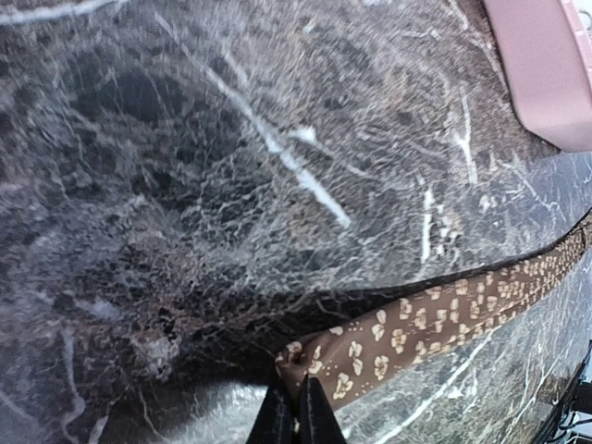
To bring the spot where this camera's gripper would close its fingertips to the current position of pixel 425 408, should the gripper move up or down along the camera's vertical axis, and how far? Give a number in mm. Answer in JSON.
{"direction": "down", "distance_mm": 58}

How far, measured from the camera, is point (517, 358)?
224 millimetres

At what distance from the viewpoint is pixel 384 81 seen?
0.147 metres

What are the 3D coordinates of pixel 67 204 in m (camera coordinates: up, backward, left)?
(0.006, -0.084, 0.070)

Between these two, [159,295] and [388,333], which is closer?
[159,295]

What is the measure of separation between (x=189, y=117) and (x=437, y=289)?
0.145 meters

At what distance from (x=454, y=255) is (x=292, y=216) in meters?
0.110

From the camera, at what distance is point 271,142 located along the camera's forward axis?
118mm

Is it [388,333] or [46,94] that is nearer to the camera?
[46,94]

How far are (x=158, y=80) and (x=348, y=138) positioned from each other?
0.082 metres

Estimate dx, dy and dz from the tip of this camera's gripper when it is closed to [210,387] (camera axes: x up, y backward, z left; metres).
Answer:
(-0.005, -0.010, 0.031)

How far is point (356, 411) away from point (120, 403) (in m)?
0.106

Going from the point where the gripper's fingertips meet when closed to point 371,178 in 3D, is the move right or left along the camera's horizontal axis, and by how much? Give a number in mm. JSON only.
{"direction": "right", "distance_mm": 35}

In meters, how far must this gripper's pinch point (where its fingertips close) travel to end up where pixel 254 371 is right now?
0.024

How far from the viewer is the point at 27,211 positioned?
0.253 feet

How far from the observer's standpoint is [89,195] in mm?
87

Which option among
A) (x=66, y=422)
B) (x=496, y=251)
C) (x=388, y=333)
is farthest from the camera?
(x=496, y=251)

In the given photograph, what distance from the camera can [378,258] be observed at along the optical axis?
14.0 centimetres

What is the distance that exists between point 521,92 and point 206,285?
0.289m

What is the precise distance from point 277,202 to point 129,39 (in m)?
0.084

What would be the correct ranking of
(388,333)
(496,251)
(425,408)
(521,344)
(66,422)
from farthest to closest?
(521,344), (496,251), (425,408), (388,333), (66,422)

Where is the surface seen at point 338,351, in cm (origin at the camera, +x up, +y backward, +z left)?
(-4.8, -11.2, -1.9)

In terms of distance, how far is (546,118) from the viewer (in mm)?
196

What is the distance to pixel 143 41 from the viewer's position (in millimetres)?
95

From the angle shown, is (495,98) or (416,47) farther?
(495,98)

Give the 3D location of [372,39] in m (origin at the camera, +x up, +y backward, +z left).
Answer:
(0.098, -0.146, -0.045)

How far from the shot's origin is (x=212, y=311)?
105 millimetres
